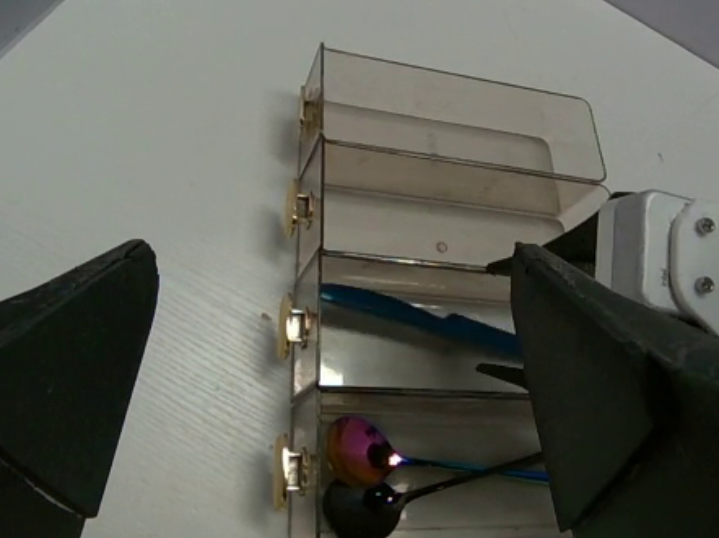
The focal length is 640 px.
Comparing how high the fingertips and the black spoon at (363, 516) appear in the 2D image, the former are higher.
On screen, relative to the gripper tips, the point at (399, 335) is lower.
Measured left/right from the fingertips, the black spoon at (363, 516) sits 1 cm right.
